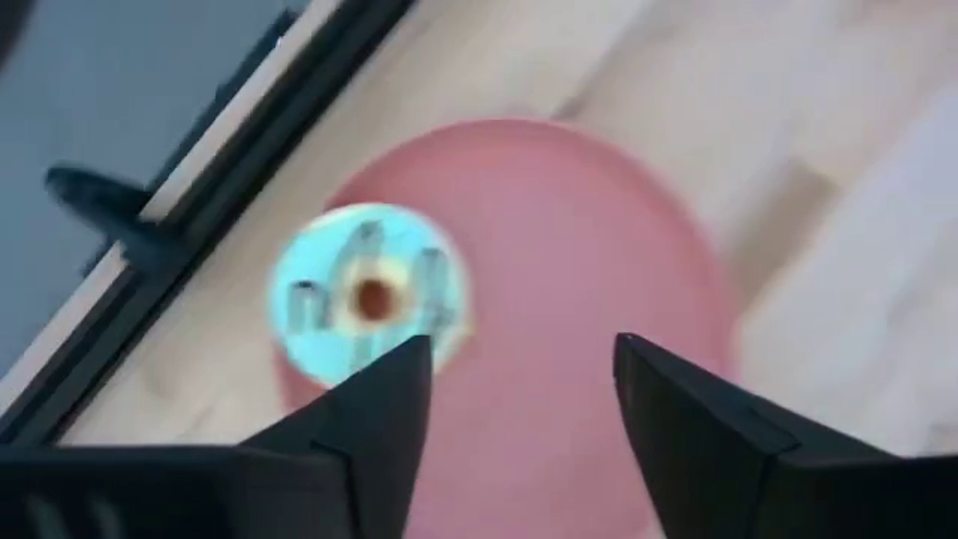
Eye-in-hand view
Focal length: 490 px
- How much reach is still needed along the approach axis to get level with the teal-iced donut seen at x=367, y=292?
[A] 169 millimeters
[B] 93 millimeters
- B
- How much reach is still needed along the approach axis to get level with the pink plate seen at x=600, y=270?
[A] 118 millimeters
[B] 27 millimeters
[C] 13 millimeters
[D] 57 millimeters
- A
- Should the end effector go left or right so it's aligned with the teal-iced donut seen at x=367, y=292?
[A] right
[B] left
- B
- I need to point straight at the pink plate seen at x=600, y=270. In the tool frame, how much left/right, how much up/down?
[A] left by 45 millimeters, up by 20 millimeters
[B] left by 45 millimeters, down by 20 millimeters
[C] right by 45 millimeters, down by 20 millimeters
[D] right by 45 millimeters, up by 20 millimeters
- C
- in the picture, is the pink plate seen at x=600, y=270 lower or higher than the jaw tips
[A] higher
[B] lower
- A
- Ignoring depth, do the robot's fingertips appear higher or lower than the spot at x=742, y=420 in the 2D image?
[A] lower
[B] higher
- B
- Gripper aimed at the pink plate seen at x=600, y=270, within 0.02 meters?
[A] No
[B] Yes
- A
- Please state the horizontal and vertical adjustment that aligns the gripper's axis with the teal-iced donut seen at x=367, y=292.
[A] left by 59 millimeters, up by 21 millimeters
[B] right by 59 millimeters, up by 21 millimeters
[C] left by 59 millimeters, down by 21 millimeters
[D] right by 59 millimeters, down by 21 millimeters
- C
